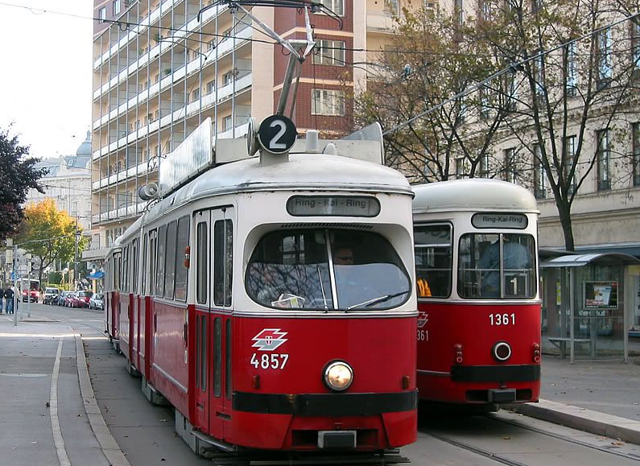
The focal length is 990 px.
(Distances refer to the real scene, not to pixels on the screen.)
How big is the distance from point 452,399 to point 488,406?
92 centimetres

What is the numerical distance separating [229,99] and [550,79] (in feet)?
107

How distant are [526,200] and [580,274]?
1091cm

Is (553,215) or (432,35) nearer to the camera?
(432,35)

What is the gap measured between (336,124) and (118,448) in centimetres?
2841

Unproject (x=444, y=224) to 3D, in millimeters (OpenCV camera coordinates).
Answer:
(1567, -111, 12373)

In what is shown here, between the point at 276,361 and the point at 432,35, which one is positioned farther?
the point at 432,35

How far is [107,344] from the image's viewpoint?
30.3 metres

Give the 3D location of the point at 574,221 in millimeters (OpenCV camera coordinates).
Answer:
(9264, -410, 35905)

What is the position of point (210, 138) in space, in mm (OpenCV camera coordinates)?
(-1155, -1002, 10394)

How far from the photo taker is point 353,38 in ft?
181

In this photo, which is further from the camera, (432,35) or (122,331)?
(432,35)

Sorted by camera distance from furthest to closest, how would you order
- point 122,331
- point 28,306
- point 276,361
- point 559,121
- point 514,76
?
point 28,306 > point 559,121 > point 514,76 > point 122,331 > point 276,361

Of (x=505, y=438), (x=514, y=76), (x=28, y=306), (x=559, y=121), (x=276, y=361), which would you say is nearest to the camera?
(x=276, y=361)

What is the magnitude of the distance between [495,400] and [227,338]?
4254mm

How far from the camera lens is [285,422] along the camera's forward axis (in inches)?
325

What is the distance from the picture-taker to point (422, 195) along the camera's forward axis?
12.8 m

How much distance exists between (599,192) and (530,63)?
29.6ft

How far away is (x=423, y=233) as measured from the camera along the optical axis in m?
12.7

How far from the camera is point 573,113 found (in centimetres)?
3352

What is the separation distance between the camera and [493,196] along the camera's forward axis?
12213 mm

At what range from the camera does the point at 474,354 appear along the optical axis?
38.7ft

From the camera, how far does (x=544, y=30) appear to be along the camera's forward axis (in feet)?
87.4
